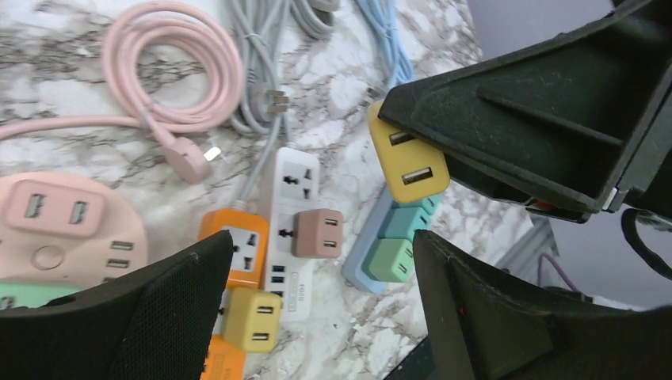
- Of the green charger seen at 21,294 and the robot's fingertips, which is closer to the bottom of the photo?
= the green charger seen at 21,294
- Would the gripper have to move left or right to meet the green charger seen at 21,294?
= left
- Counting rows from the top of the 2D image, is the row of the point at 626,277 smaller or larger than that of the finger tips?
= larger
